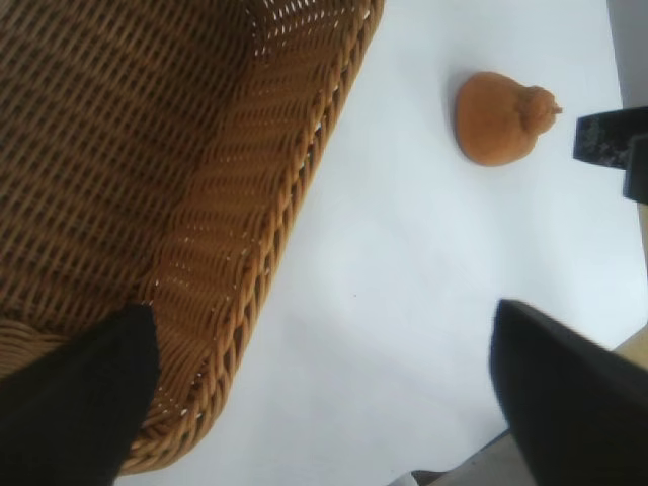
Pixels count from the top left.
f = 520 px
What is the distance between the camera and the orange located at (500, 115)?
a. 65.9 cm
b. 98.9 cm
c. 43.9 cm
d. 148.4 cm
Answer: c. 43.9 cm
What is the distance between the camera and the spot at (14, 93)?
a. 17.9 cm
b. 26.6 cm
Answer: b. 26.6 cm
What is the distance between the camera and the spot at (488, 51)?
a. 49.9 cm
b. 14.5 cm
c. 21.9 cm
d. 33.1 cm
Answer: a. 49.9 cm
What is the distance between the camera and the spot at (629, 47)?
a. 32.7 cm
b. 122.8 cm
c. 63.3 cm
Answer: c. 63.3 cm
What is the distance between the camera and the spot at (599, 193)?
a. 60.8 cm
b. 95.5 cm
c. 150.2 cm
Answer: a. 60.8 cm
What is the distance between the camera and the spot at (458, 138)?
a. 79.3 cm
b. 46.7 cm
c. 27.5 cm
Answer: b. 46.7 cm
